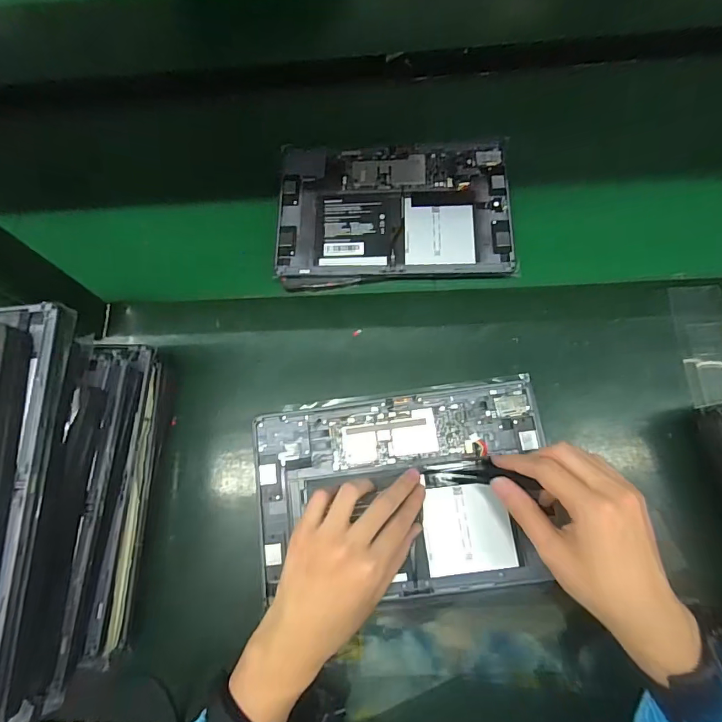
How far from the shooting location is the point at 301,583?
0.318m

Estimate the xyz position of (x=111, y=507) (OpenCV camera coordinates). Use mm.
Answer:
(-206, 121, 359)

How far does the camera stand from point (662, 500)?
0.405 metres

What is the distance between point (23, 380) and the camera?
0.980 ft

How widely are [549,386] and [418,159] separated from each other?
0.967 feet

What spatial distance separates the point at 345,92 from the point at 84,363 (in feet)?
1.710

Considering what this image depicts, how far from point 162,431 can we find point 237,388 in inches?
3.19

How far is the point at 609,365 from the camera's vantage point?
1.398ft

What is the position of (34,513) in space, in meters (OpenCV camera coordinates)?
(-0.208, 0.097, 0.278)

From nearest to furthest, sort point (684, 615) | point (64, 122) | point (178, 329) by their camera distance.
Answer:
1. point (684, 615)
2. point (178, 329)
3. point (64, 122)

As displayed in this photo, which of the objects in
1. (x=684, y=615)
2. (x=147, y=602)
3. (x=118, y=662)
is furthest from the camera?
(x=147, y=602)

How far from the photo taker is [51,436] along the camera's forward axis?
0.970ft

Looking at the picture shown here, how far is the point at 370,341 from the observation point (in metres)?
0.443

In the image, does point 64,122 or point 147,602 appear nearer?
point 147,602

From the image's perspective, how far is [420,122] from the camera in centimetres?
62.0

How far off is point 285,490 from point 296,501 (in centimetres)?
1.4

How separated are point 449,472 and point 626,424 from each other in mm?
179

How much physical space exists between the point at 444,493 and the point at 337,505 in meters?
0.103

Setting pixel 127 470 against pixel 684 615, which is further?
pixel 127 470

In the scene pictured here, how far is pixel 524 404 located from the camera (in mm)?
391

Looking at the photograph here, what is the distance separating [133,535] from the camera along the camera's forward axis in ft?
1.243

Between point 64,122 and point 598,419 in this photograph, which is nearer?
point 598,419

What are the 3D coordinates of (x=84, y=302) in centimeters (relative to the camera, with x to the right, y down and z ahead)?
(-28.2, -6.0, 44.4)
